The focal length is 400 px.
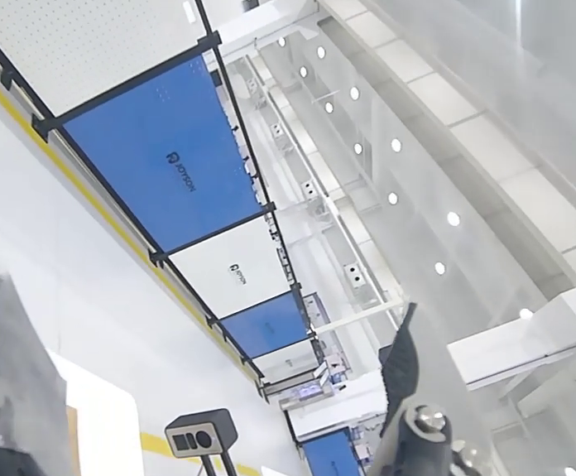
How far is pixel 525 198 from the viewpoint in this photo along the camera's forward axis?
16.009ft

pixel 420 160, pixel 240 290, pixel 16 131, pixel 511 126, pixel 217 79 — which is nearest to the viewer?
pixel 16 131

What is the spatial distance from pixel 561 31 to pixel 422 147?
2001mm

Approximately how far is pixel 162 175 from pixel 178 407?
1669mm

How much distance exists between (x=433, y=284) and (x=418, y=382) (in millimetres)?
6811

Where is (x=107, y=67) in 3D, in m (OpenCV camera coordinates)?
(-0.995, -0.956, 2.151)

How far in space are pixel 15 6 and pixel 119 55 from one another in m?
0.538

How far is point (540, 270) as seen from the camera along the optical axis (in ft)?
16.349

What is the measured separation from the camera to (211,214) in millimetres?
3252

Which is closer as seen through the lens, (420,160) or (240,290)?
(240,290)

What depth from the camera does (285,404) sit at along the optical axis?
5864mm

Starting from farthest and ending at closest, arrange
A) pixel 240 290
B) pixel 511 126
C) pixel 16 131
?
pixel 511 126
pixel 240 290
pixel 16 131

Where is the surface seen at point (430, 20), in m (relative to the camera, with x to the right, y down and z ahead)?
(1.823, -2.830, 5.834)

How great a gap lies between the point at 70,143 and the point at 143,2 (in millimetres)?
944

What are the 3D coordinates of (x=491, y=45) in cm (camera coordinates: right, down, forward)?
(230.4, -219.8, 519.7)

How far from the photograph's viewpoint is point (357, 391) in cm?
579.6

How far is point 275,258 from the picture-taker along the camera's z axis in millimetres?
3940

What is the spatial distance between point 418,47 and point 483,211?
8.180 feet

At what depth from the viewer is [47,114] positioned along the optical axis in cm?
219.3

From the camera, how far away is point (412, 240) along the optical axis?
22.545 ft

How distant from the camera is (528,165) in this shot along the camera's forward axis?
507.0cm

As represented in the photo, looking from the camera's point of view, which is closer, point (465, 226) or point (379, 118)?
point (465, 226)

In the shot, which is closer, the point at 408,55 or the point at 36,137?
the point at 36,137
